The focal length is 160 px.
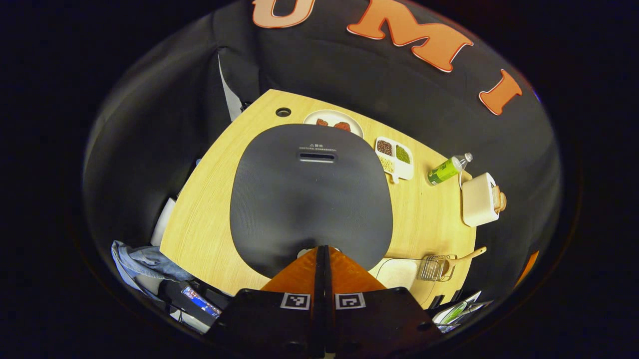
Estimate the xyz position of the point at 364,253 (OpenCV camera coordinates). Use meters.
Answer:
(0.056, 0.099, 0.172)

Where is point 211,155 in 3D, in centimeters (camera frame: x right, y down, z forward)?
(-31.1, -8.7, 38.5)

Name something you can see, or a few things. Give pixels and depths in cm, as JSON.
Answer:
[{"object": "dark grey oval rice cooker", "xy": [310, 194], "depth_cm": 19.0}]

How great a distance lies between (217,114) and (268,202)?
1083mm

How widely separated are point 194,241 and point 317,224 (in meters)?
0.33

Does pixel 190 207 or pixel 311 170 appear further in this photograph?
pixel 190 207

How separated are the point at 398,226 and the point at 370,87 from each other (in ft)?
1.74

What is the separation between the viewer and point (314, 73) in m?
0.47

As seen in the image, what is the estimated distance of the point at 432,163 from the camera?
53.5 centimetres

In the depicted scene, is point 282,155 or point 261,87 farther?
point 261,87

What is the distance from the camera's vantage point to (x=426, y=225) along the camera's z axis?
400 millimetres

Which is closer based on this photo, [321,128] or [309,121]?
[321,128]

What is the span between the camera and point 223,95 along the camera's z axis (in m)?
0.78

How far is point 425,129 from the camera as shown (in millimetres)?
527

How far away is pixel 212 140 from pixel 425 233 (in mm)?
1355

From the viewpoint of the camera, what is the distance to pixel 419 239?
376 millimetres

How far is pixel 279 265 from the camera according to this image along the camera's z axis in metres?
0.15

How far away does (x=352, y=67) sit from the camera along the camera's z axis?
0.40 meters
